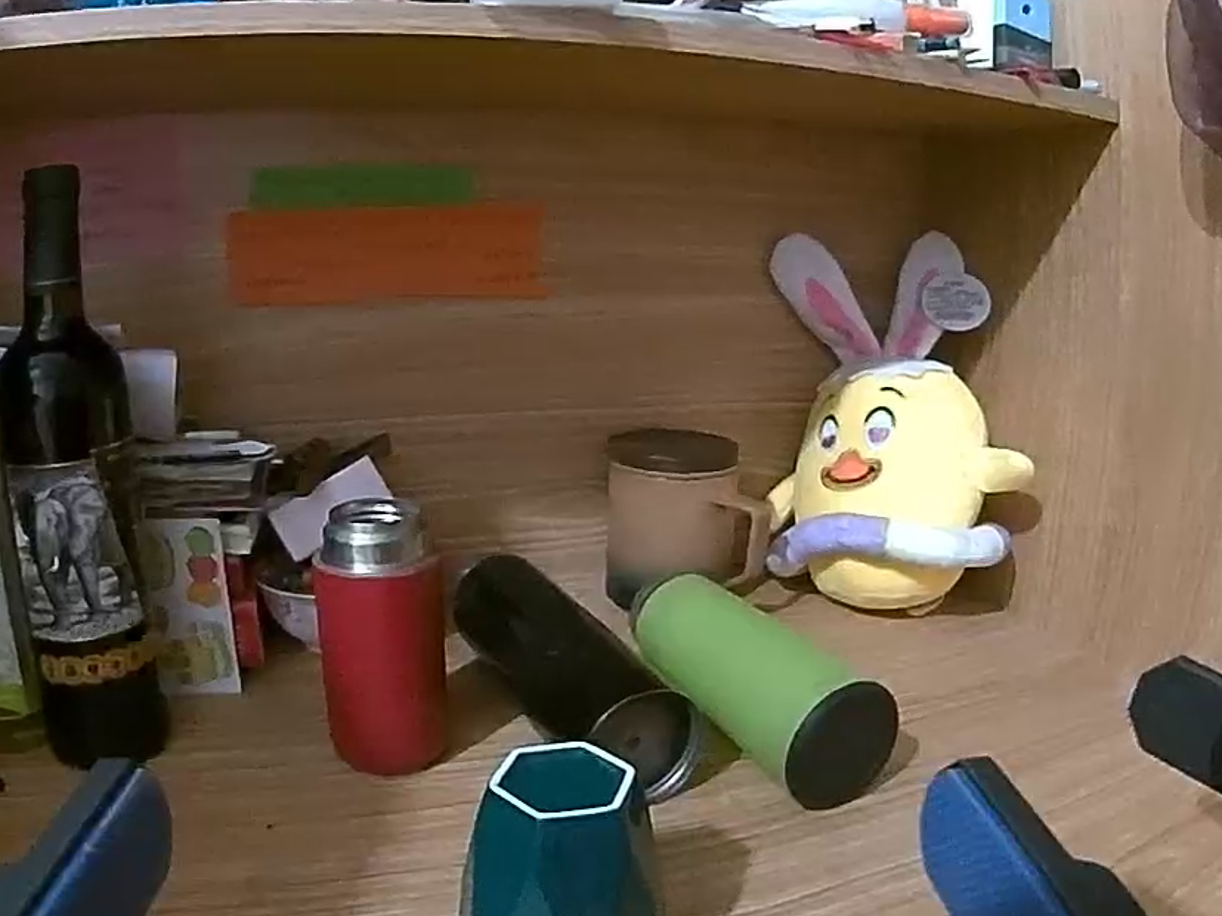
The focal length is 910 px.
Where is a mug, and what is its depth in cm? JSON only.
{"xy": [676, 504], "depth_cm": 58.0}
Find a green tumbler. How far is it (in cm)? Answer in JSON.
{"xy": [782, 698], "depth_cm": 39.8}
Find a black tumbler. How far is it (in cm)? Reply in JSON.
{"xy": [551, 650], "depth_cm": 44.5}
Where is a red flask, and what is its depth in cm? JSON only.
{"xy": [380, 576], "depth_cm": 39.9}
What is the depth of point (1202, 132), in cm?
34.3
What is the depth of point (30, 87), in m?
0.376
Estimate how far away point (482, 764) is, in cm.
44.4
